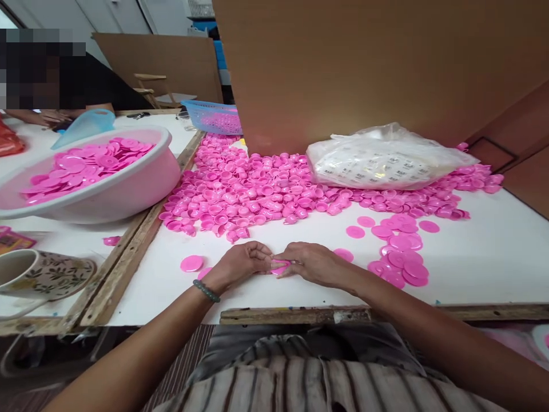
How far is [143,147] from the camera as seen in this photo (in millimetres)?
511

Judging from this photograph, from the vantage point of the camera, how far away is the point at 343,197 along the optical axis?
44.6 centimetres

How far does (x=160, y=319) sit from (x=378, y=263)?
36.3cm

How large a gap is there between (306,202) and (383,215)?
19.5 centimetres

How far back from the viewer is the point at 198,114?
63.3 cm

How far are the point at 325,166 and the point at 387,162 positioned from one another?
0.125 m

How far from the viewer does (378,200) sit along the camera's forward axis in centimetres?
43.9

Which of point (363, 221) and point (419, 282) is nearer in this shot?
point (419, 282)

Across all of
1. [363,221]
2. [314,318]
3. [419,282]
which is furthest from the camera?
[363,221]

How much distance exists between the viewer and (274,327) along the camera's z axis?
33.5 cm

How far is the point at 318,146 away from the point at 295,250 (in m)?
0.338

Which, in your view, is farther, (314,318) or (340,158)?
(340,158)

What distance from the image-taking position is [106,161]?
45.1 cm

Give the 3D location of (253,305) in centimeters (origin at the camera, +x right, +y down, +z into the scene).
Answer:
(-3.4, 22.2, 30.1)

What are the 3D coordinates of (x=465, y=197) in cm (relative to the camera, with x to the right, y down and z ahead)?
(48.8, -2.9, 46.0)

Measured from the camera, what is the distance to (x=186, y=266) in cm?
32.8

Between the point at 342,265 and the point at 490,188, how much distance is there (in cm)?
57.9

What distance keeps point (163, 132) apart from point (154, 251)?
1.136ft

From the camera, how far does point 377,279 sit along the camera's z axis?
0.784 ft

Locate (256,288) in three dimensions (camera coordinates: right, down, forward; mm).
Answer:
(-31, 191, 310)

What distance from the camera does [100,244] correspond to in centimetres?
39.5

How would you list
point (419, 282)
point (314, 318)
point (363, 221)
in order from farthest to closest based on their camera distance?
1. point (363, 221)
2. point (419, 282)
3. point (314, 318)
